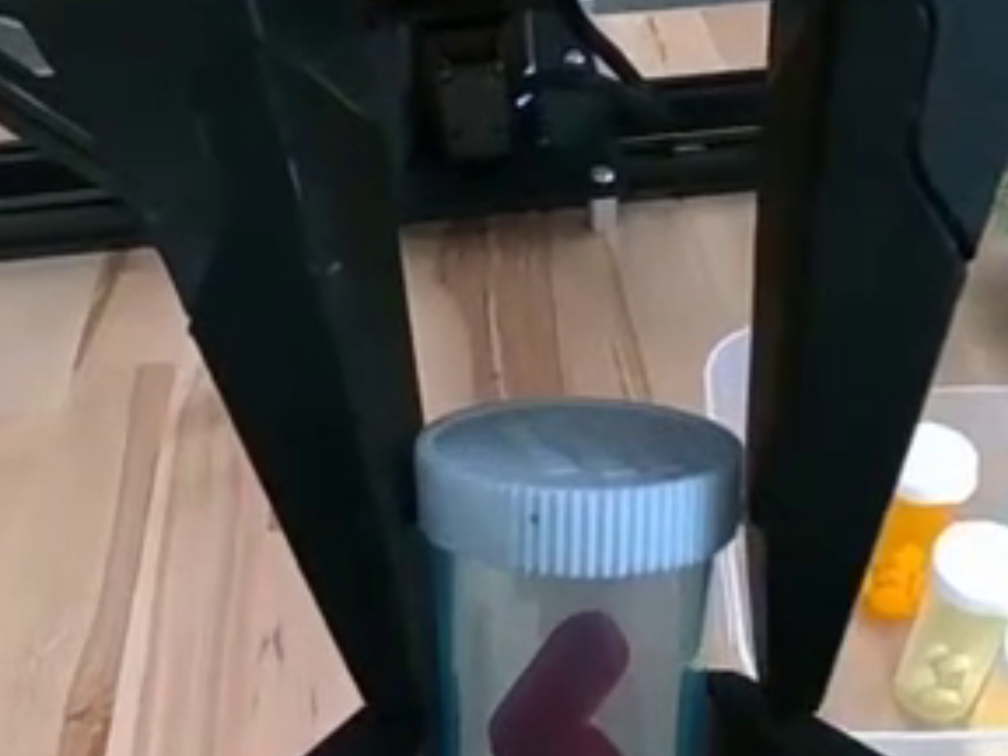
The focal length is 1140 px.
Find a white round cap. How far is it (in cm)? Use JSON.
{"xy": [575, 488], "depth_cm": 8.4}
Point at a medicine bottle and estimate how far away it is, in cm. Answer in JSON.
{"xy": [988, 575], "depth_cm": 28.1}
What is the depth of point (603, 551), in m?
0.08
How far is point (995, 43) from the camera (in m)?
0.08
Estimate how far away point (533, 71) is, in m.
0.49
